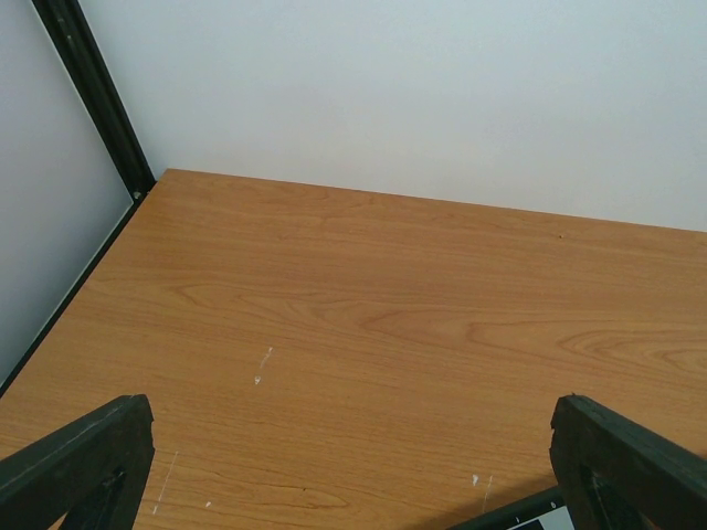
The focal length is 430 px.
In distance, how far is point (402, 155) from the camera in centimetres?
52.4

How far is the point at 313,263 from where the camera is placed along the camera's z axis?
0.492 metres

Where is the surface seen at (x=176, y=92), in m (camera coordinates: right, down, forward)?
(-0.207, -0.209, 0.512)

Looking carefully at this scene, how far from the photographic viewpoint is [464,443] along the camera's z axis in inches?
14.29

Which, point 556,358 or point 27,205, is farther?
point 27,205

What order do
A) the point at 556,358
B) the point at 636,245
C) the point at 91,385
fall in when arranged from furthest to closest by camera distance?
the point at 636,245 > the point at 556,358 > the point at 91,385

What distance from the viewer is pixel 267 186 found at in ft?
1.905

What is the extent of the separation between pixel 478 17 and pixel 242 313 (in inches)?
14.40

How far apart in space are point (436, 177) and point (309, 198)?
16.4cm

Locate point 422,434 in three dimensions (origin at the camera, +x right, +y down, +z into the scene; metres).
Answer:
(0.063, 0.143, 0.368)

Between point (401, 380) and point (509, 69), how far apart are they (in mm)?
324

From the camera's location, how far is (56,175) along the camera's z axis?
1.598 feet

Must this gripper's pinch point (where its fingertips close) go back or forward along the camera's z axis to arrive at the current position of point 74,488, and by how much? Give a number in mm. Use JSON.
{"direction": "back", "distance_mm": 26}

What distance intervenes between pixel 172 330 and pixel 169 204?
0.644 feet

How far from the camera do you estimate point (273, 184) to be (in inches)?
22.86

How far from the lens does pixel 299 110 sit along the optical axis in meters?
0.503

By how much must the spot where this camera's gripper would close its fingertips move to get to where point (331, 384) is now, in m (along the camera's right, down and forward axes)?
(-0.017, 0.073, 0.301)

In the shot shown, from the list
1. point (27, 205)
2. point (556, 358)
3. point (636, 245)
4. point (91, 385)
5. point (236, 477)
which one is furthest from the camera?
point (636, 245)

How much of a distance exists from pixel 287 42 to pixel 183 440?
15.57 inches

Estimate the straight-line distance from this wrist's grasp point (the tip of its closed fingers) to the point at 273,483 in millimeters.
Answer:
287

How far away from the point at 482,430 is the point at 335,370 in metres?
0.139

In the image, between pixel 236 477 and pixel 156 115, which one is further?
pixel 156 115

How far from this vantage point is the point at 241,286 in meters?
0.468

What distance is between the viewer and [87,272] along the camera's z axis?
542 mm

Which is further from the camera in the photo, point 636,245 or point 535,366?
point 636,245

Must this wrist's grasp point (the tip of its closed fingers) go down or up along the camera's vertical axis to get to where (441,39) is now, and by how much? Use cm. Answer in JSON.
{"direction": "up", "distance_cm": 25.7}

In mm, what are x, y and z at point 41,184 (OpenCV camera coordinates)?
(-338, -91, 469)
